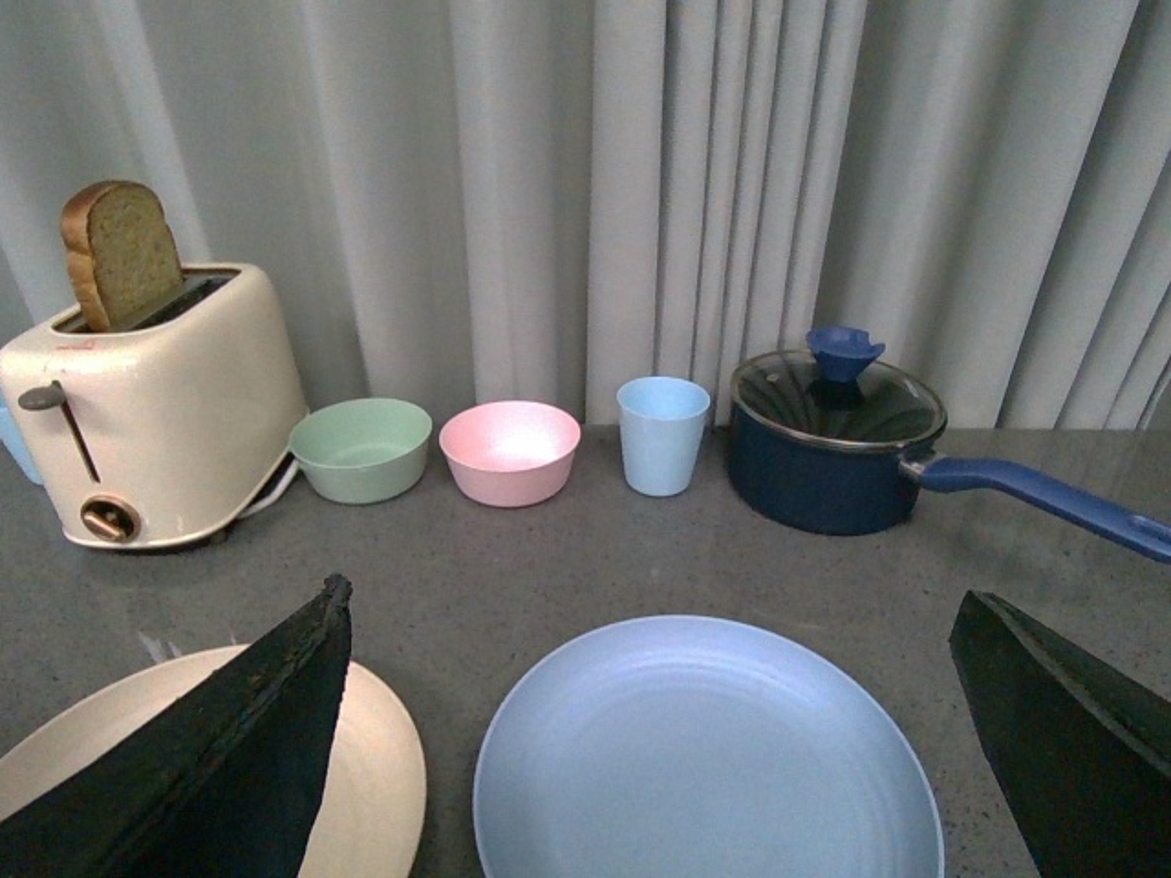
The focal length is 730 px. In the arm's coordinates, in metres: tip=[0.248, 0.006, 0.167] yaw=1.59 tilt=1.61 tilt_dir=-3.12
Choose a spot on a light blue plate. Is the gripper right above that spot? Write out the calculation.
Light blue plate: at (705, 758)
Spot straight below the gripper: below the image
Error right in the image ≈ 0.049 m
Error up in the image ≈ 0.192 m
Image right, in the arm's axes = (cos(yaw), sin(yaw)) = (cos(1.59), sin(1.59)) = (-0.019, 1.000)
Image up, in the arm's axes = (-sin(yaw), cos(yaw)) = (-1.000, -0.019)
Move = error right · image right + error up · image up = 0.049 · (-0.019, 1.000) + 0.192 · (-1.000, -0.019) = (-0.193, 0.045) m
New position = tip + move = (0.248, 0.006) + (-0.193, 0.045) = (0.055, 0.051) m
Distance to move = √((-0.193)² + 0.045²) = 0.198 m
Lined up (within 0.02 m)? 0.198 ≥ 0.02, so no
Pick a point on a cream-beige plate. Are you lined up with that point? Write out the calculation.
Cream-beige plate: at (386, 770)
Spot straight below the gripper: below the image
Error right in the image ≈ -0.116 m
Error up in the image ≈ 0.169 m
Image right, in the arm's axes = (cos(yaw), sin(yaw)) = (cos(1.59), sin(1.59)) = (-0.019, 1.000)
Image up, in the arm's axes = (-sin(yaw), cos(yaw)) = (-1.000, -0.019)
Move = error right · image right + error up · image up = -0.116 · (-0.019, 1.000) + 0.169 · (-1.000, -0.019) = (-0.167, -0.119) m
New position = tip + move = (0.248, 0.006) + (-0.167, -0.119) = (0.081, -0.113) m
Distance to move = √((-0.167)² + (-0.119)²) = 0.205 m
Lined up (within 0.02 m)? 0.205 ≥ 0.02, so no
